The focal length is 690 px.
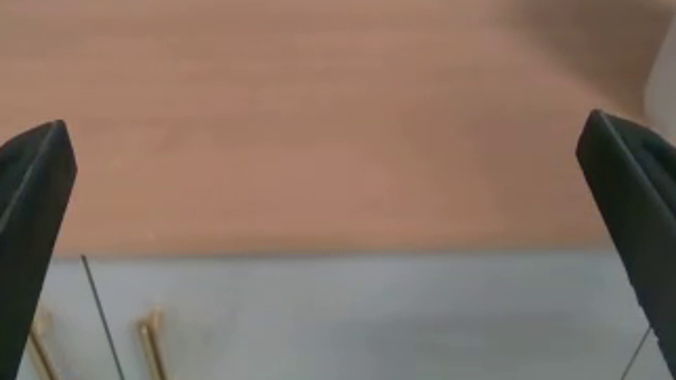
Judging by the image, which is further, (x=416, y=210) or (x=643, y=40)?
(x=643, y=40)

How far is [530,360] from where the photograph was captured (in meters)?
0.545

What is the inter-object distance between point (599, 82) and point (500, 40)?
8.9cm

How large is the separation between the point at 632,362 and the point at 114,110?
44.9 centimetres

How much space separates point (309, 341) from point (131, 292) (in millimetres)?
135

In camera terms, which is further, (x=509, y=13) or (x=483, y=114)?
(x=509, y=13)

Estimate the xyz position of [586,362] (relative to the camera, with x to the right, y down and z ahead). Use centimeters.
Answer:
(19.3, 13.4, 55.6)

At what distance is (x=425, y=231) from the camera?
0.414 metres

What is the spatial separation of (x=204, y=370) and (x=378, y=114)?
0.763 feet

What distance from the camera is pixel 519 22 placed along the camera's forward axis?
0.607 metres

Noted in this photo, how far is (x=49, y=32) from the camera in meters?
0.576

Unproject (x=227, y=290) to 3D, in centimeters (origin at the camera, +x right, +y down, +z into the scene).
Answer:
(-7.2, 6.4, 43.7)

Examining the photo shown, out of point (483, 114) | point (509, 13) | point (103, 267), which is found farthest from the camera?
point (509, 13)

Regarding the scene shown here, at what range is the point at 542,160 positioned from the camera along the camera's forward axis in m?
0.466

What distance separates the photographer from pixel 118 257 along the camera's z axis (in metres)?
0.398

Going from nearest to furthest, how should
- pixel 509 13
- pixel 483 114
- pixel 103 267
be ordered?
pixel 103 267
pixel 483 114
pixel 509 13

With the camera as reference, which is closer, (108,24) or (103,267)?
(103,267)

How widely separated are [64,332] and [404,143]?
27.0cm

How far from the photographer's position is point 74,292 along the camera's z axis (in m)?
0.426

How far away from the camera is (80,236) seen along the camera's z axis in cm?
39.9

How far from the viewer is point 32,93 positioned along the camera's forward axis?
0.508 meters

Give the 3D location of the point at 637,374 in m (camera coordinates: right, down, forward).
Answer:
(0.242, 0.150, 0.582)

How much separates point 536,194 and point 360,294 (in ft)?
0.423
